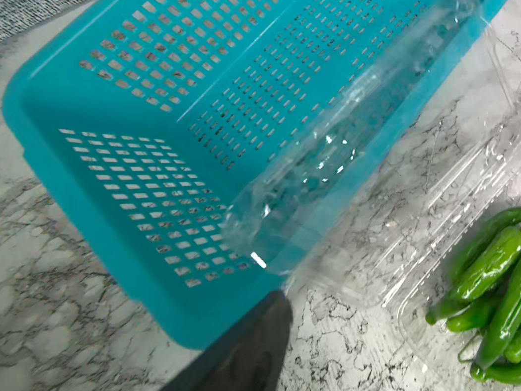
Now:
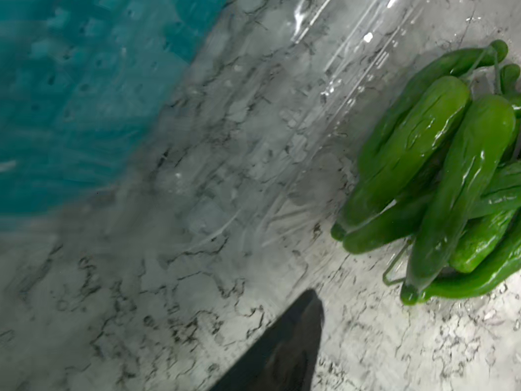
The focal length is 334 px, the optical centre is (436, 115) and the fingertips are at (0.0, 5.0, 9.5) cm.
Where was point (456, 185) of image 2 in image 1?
[514, 299]
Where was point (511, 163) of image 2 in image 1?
out of view
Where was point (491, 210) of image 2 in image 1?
out of view
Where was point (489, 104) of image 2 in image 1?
out of view
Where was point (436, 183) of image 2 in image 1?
[501, 294]
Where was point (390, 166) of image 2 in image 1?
[472, 279]
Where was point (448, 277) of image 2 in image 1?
[502, 365]
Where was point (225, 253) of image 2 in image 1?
[353, 320]
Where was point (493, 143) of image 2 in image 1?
out of view
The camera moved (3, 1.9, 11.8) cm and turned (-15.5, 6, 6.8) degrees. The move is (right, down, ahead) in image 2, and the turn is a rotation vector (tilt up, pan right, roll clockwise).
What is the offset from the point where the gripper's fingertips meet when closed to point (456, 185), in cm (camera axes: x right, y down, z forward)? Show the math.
Match in image 1: (514, 299)
Lens distortion: small
With the camera's turn undone = (514, 299) rotated by (15.5, -6, -6.8) degrees = (486, 185)
Shift in x = 486 - 456 = 30 px
Pixels from centre = 486 - 436 = 50 px
Depth = (focal length * move right - pixels from centre * move ahead) / shift = (334 * 3 - 50 * 11.8) / 30 = (1002 - 590) / 30 = 412 / 30 = 13.7 cm
Right of the camera: about 0.8 cm
Down from the camera: about 2.7 cm
From the fingertips = (right, down, depth) - fingertips = (0.8, 2.7, 13.7) - (0.0, 5.0, 9.5) = (0.8, -2.3, 4.2) cm
Between the fingers? no
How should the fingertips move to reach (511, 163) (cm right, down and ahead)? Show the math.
Match in image 1: out of view, so can't triangulate
Depth: about 15.0 cm
Right of the camera: about 3.4 cm
Down from the camera: about 2.0 cm
From the fingertips = (right, down, depth) - fingertips = (3.4, 2.0, 15.0) - (0.0, 5.0, 9.5) = (3.4, -3.0, 5.5) cm
Between the fingers? no
